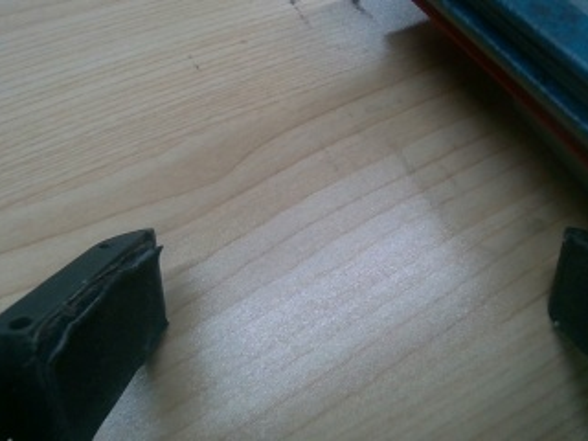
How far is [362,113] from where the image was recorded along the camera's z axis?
0.404 ft

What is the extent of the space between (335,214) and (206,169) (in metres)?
0.04

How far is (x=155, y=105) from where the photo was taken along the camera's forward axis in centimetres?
12.9

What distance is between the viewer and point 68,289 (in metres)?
0.06

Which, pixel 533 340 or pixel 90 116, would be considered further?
pixel 90 116

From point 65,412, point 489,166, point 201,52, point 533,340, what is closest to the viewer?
point 65,412

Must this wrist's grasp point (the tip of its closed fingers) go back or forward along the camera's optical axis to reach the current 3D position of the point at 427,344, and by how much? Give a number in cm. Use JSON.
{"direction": "back", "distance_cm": 2.1}

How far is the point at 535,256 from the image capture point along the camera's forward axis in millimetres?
100

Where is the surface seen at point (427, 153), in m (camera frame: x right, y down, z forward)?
(0.039, -0.020, 0.115)

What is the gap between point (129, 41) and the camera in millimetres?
143

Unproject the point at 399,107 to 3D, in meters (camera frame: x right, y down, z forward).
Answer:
(0.033, -0.035, 0.123)

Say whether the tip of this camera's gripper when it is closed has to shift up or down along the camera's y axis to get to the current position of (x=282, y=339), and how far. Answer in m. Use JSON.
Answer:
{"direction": "down", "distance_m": 0.021}

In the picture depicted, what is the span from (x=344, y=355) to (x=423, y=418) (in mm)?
21

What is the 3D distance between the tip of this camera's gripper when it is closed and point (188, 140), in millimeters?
58

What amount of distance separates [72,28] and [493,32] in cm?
14.1

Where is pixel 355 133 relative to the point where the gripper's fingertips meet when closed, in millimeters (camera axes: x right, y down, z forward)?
(3, -34, 7)

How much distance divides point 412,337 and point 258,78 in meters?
0.09

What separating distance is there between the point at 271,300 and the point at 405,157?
56mm

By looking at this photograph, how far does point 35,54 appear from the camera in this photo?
0.468ft

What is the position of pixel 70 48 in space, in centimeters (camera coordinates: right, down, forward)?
(-7.8, -6.0, 14.3)

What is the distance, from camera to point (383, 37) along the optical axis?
137 mm

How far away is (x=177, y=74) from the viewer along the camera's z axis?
0.442ft

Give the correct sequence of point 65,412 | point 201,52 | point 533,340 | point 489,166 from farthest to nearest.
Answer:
1. point 201,52
2. point 489,166
3. point 533,340
4. point 65,412

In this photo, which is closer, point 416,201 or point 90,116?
point 416,201

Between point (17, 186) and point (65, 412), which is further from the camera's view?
point (17, 186)

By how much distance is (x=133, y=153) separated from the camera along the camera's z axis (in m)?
0.12
